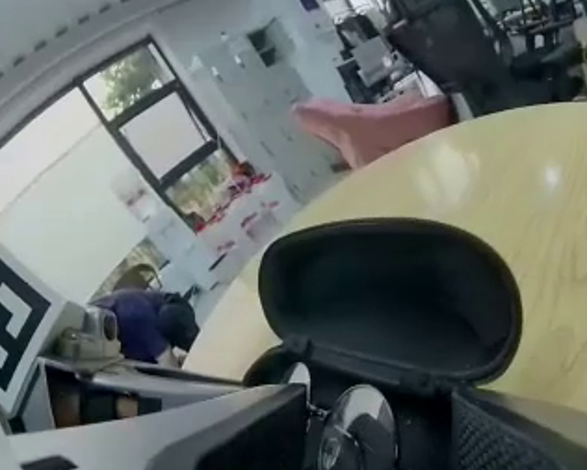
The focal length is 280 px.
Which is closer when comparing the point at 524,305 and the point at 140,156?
the point at 524,305

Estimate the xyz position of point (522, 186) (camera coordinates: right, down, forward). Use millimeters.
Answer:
(190, -45, 184)

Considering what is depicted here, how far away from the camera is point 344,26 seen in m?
3.646

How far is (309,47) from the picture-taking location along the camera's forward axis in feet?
11.055

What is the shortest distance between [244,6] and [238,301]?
157.34 inches

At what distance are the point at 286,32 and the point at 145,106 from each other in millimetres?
1701

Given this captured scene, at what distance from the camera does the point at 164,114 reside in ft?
10.115

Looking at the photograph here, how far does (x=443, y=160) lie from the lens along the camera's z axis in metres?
0.303

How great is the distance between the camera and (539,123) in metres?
0.230

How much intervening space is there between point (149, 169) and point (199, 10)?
1.904 metres

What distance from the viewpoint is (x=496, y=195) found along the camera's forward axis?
7.79 inches

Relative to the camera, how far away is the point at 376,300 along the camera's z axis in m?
0.123

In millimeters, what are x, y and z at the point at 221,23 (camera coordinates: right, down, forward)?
(-961, -2468, 2989)

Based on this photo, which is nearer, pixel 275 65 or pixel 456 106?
pixel 456 106

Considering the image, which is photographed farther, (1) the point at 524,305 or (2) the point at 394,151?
(2) the point at 394,151

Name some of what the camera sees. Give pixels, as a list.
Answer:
- glasses (355, 452)

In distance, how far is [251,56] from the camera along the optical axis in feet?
8.954

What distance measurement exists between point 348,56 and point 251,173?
2216 mm
